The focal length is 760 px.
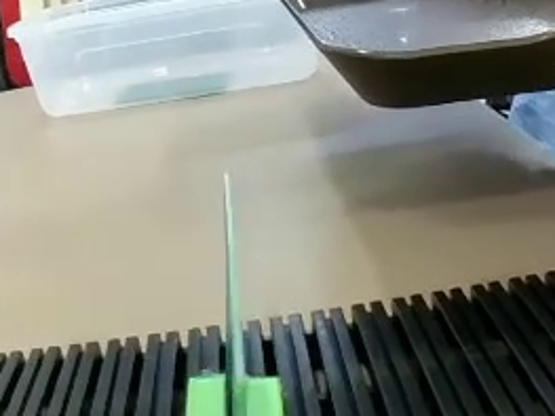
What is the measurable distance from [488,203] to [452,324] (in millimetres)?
155

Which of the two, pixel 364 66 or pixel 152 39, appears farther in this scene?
pixel 152 39

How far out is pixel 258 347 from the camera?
0.908 feet

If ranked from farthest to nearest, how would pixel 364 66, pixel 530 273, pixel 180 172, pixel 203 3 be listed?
pixel 203 3
pixel 180 172
pixel 364 66
pixel 530 273

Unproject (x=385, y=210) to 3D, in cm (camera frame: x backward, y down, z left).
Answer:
(-42.3, 0.1, -6.0)

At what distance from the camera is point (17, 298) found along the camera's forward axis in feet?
1.225

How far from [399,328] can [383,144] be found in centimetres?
27.7

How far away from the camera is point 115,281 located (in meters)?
0.380

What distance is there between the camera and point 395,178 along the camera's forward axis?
0.469m

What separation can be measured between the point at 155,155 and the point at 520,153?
275mm

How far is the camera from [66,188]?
54.1cm

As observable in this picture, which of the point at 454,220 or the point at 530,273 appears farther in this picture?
the point at 454,220

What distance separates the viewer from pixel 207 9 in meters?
0.711

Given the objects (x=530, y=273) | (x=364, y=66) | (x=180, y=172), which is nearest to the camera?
(x=530, y=273)

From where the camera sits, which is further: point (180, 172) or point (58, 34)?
point (58, 34)

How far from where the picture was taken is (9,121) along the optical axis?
0.805 m

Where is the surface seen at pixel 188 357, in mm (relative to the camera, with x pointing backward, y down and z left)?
(-269, 54, 32)

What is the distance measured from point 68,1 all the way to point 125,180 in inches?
60.69

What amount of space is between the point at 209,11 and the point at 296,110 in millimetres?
142

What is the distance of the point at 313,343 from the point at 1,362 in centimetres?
12.0

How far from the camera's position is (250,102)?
2.350ft

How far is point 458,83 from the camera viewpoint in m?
0.355

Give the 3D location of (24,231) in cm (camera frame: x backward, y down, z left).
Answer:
(-47.0, 1.5, 16.2)
